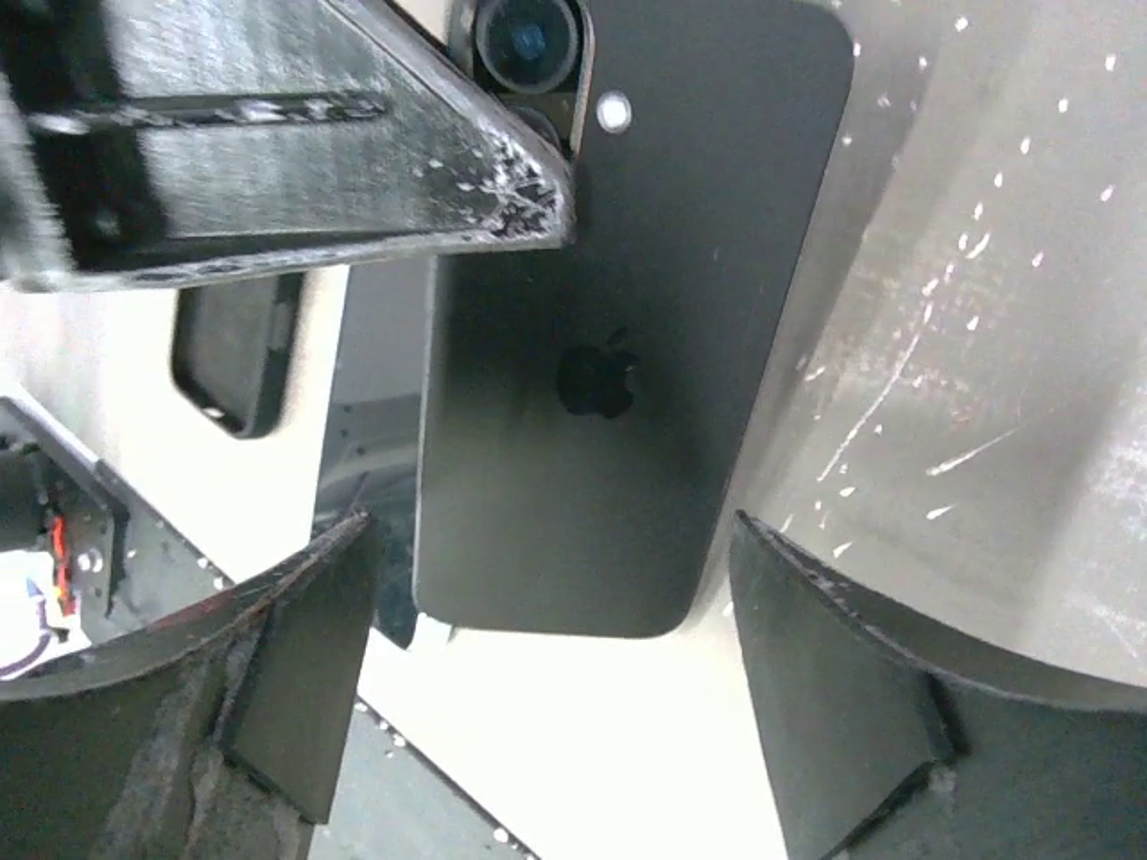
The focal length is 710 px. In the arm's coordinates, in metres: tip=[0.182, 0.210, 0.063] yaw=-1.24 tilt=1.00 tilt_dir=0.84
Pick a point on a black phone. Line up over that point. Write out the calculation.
Black phone: pixel (233, 344)
Going straight down, the gripper lands at: (599, 521)
Gap right in the image ≈ -0.208 m
Gap up in the image ≈ 0.050 m
Image right, in the arm's axes = (cos(yaw), sin(yaw)) = (cos(-1.24), sin(-1.24)) = (0.325, -0.946)
Image up, in the arm's axes = (-sin(yaw), cos(yaw)) = (0.946, 0.325)
Move = gap right × image right + gap up × image up = -0.208 × (0.325, -0.946) + 0.050 × (0.946, 0.325) = (-0.020, 0.213) m
Goal = tip + move = (0.182, 0.210) + (-0.020, 0.213) = (0.162, 0.423) m
Length of the move = √((-0.020)² + 0.213²) = 0.214 m
Lined up before moving (within 0.02 m)? 0.214 ≥ 0.02, so no
